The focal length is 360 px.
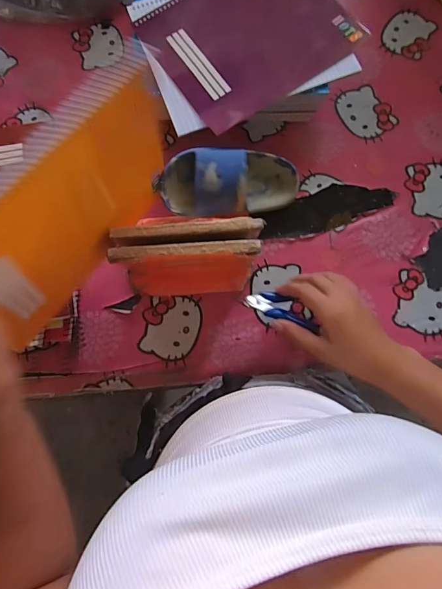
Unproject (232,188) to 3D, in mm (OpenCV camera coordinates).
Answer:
(13, -125, 402)

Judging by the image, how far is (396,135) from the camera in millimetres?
489

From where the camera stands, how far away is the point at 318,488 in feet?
0.680

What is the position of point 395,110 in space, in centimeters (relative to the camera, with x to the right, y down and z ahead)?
(25.1, -26.7, 49.3)

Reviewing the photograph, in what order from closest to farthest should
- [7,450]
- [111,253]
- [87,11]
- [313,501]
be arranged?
1. [313,501]
2. [7,450]
3. [111,253]
4. [87,11]

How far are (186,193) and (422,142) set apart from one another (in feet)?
1.128

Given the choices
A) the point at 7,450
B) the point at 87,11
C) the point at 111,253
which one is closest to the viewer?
the point at 7,450

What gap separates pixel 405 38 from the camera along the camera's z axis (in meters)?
0.496

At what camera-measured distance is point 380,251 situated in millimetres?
480

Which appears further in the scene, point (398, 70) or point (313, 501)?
point (398, 70)

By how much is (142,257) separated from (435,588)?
29.3 centimetres

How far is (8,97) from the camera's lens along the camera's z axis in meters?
0.467

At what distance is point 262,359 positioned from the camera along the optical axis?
465mm

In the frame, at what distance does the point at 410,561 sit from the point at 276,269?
0.327 m

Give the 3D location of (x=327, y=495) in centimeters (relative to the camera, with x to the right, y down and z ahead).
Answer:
(5.2, 9.6, 20.4)

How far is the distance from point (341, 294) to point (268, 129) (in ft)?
0.839

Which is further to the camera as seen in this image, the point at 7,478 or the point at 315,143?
the point at 315,143

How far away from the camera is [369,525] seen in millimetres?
192

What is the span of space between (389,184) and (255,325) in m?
0.264

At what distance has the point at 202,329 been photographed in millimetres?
467

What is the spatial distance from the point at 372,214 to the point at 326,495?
377 mm

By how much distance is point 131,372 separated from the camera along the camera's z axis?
18.13 inches

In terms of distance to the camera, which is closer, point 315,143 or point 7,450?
point 7,450
